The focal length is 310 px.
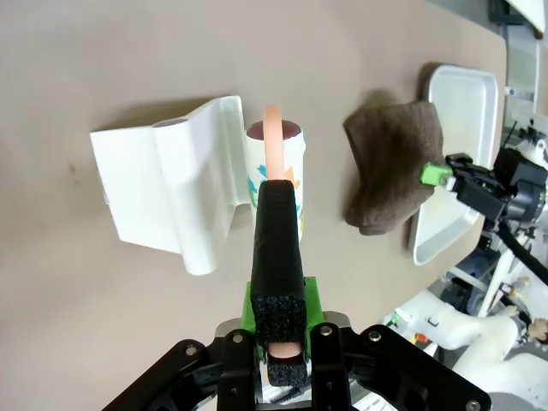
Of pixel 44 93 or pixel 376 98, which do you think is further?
pixel 376 98

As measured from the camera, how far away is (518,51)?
7.134ft

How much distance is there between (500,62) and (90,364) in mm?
960

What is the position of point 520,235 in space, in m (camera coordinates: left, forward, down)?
(-1.760, 1.790, 0.097)

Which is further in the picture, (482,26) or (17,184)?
(482,26)

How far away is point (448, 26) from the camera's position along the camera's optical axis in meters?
0.390

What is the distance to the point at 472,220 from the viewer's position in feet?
2.161

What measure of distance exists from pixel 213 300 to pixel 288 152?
0.214 m

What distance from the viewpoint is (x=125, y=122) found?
0.741 ft

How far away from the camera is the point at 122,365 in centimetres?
30.9

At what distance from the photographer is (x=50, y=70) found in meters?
0.173

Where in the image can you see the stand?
[163, 204]

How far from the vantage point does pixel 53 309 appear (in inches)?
9.52

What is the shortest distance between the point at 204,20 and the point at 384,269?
1.541 feet

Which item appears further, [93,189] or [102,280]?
[102,280]

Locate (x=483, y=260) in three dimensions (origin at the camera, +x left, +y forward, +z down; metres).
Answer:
(-1.492, 1.924, 0.286)

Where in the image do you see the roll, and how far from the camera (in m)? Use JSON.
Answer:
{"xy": [294, 163], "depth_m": 0.214}

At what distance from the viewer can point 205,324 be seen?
0.354 metres

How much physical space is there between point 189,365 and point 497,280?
2.183 metres
